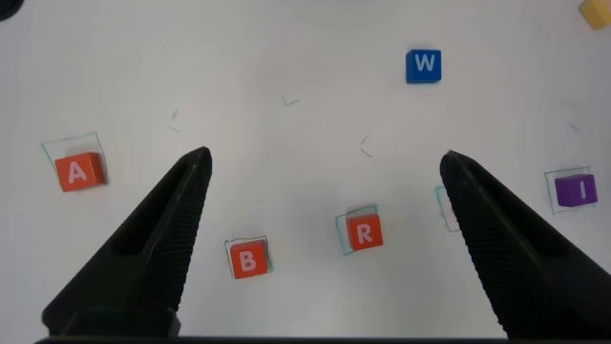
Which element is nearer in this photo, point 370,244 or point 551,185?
point 370,244

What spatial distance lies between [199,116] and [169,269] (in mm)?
229

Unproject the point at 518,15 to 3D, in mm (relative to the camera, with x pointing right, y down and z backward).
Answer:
(230, -163, -320)

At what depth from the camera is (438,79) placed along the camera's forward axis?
29.9 cm

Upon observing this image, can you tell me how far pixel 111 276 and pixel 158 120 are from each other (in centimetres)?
24.6

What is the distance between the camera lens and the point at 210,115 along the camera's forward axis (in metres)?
0.292

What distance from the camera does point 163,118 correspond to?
0.947 ft

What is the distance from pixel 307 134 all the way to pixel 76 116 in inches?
8.46

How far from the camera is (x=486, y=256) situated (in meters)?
0.090

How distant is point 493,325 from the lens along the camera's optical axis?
0.318 m

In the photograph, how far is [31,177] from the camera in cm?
27.9

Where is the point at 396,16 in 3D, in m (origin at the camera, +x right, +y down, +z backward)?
(0.097, -0.155, -0.308)

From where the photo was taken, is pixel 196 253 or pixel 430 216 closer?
pixel 196 253

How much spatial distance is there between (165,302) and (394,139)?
26.9 cm

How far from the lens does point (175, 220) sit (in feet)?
0.291

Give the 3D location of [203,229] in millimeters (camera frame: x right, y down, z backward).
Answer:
(-91, 56, -292)

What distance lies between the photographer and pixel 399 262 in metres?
0.309

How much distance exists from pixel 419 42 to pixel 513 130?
13.5 cm

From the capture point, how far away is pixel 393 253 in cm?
30.8

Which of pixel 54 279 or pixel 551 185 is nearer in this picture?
pixel 54 279

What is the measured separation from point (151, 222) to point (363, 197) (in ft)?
0.795
